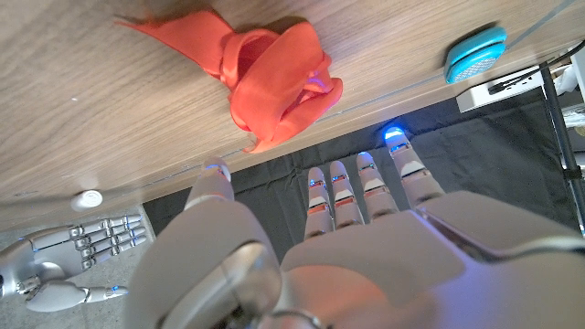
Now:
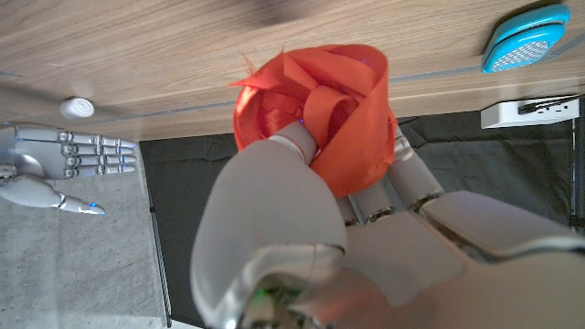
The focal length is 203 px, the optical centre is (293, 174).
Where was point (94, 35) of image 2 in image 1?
[103, 148]
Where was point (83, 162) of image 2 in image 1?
[97, 249]
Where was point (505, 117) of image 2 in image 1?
[478, 100]
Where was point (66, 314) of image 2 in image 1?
out of view
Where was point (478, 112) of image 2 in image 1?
[454, 99]
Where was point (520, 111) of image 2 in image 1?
[491, 92]
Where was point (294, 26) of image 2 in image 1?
hidden
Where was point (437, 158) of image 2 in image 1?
[427, 148]
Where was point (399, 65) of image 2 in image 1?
[374, 91]
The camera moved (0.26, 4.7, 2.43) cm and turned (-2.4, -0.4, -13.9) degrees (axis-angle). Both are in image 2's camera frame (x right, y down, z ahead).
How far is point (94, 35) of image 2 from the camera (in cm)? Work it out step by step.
Same point in image 1: (103, 148)
Lens distortion: small, but non-square pixels can throw off triangulation
Depth by eye: about 22.3 cm
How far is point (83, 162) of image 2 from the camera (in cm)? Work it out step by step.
Same point in image 1: (97, 249)
Lens distortion: small, but non-square pixels can throw off triangulation
Depth by eye: about 42.2 cm
